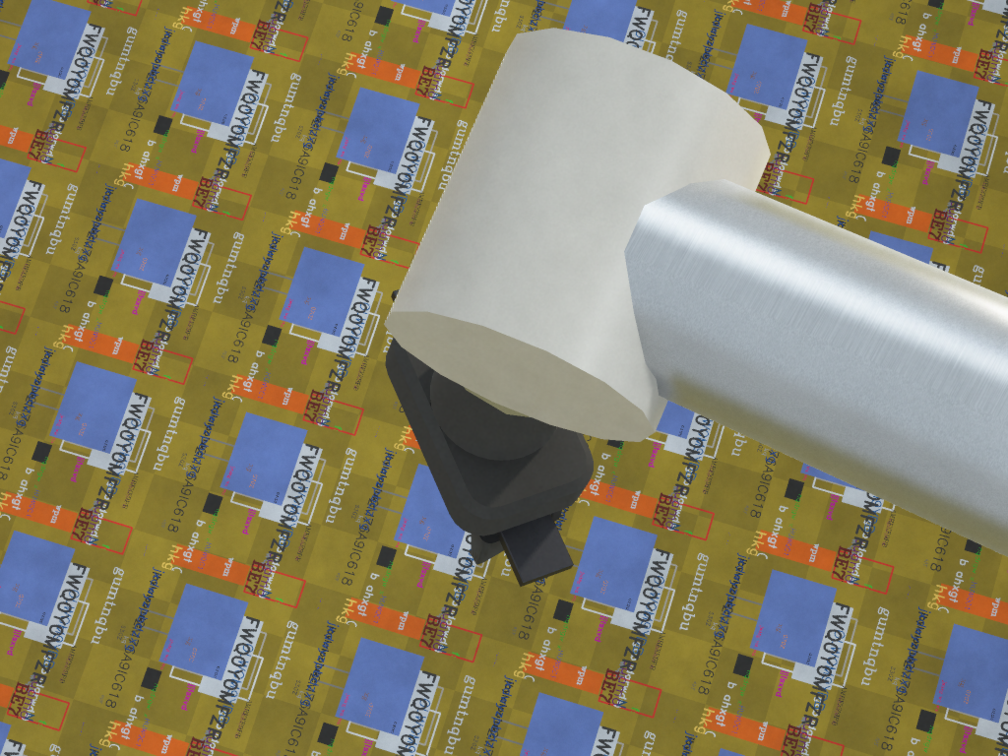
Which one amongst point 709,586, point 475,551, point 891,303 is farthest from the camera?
point 709,586

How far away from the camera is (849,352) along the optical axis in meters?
0.75

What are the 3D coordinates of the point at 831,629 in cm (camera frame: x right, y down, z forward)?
(26.9, 20.7, 202.7)

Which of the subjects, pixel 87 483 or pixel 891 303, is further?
pixel 87 483

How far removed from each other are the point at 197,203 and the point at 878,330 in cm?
145.1

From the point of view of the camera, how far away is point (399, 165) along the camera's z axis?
214.8 centimetres

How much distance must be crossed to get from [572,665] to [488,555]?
3.373 ft

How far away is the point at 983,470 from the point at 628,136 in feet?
0.51

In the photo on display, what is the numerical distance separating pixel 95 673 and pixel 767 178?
2.325 ft

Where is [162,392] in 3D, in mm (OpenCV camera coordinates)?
(-291, 12, 2102)

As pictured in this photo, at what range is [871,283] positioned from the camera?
2.503 feet

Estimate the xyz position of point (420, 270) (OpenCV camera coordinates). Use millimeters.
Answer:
(-27, -35, 802)

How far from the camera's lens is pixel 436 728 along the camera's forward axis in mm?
2017

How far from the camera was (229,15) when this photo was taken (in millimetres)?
2192

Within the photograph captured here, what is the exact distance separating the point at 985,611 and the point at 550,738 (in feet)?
1.22

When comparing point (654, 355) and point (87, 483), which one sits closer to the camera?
point (654, 355)

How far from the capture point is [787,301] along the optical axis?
2.507 feet

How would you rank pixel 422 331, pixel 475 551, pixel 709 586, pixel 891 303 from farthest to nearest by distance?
pixel 709 586 > pixel 475 551 > pixel 422 331 > pixel 891 303

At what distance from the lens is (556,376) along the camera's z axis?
0.80m

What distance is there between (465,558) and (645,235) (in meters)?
1.29

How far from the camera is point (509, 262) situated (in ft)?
2.56

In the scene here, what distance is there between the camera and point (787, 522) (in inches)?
80.78
